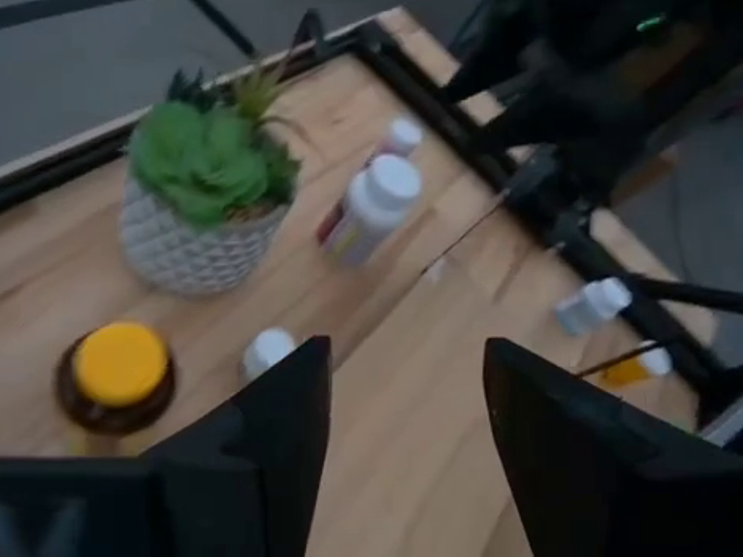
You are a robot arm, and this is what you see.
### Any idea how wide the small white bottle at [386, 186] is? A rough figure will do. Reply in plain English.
The width across the small white bottle at [386, 186] works out to 62 millimetres.

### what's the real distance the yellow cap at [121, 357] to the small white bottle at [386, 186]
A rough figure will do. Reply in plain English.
The yellow cap at [121, 357] and the small white bottle at [386, 186] sit about 268 millimetres from each other.

